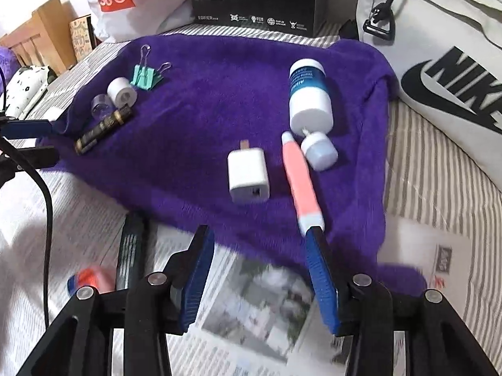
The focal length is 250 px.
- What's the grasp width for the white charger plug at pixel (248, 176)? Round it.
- about 3 cm
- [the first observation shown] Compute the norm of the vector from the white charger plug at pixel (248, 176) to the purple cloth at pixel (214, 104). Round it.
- about 11 cm
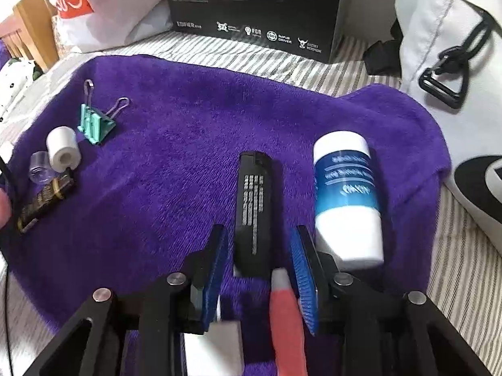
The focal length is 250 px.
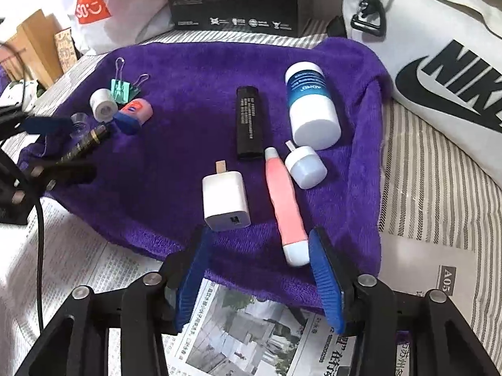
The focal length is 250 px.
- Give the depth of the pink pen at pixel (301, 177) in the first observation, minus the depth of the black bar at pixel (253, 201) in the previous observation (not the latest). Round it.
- 3 cm
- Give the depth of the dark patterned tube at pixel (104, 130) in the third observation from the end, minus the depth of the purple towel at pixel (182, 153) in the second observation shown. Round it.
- 5 cm
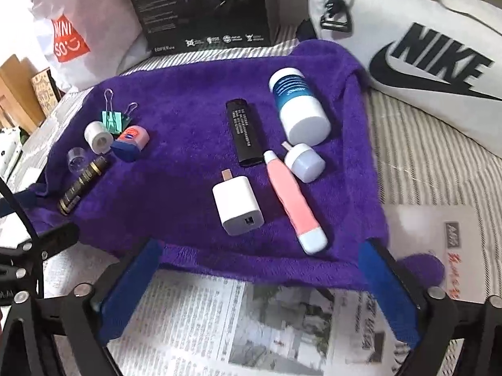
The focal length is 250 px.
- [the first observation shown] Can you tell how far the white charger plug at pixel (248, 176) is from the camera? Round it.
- about 16 cm
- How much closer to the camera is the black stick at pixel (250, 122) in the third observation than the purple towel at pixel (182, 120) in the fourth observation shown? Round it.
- 5 cm
